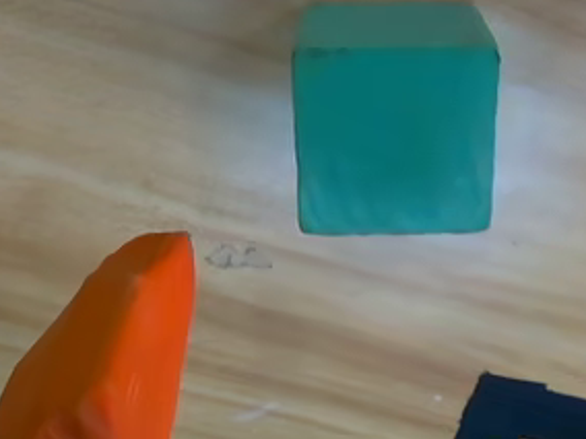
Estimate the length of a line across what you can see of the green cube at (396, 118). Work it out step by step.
True size ~ 3.9 cm
Edges: (296, 118), (494, 118)
Size in pixels = 494 - 296 = 198 px
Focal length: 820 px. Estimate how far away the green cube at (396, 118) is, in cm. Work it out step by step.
Distance from the camera = focal length * true size / size in pixels = 820 * 3.9 / 198 = 16.2 cm
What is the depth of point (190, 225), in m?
0.215
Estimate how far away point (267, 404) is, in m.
0.241
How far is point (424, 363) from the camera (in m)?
0.236
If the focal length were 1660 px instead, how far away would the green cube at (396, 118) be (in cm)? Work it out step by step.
Distance from the camera = focal length * true size / size in pixels = 1660 * 3.9 / 198 = 32.7 cm
